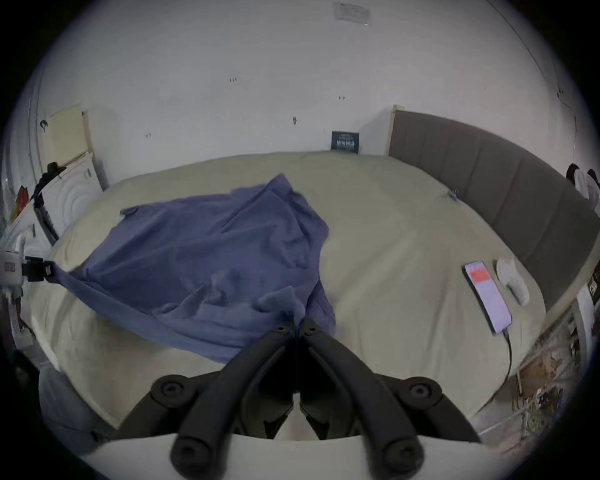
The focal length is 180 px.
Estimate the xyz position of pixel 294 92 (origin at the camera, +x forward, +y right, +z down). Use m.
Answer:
(0.754, -0.029, -0.818)

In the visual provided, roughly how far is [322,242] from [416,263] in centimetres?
17.5

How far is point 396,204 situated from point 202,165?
3.044 feet

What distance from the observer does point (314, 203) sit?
42.4 cm

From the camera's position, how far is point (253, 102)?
770 mm

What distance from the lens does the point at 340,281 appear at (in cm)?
25.4

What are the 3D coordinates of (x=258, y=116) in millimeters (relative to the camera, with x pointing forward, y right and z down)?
(827, -234, -701)

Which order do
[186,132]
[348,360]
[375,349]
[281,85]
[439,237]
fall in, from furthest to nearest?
[186,132] → [281,85] → [439,237] → [375,349] → [348,360]

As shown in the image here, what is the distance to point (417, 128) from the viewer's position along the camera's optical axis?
0.61 m

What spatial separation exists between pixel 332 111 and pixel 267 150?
0.45 metres

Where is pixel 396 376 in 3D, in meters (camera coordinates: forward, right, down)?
(0.147, 0.112, 0.159)

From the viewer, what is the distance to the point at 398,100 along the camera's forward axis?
0.77m

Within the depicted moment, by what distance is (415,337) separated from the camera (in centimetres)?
18.0

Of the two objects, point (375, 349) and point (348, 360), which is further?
point (375, 349)

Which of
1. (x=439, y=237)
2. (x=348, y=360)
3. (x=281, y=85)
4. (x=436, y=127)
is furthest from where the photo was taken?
(x=281, y=85)

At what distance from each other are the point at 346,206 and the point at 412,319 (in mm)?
290

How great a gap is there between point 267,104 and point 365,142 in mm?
632

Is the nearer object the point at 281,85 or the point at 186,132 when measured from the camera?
the point at 281,85

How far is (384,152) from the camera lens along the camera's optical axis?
100.6 cm

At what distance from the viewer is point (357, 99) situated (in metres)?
0.79

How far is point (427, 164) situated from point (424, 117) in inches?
9.37

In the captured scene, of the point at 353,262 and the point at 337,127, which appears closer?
the point at 353,262

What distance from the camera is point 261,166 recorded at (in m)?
0.69
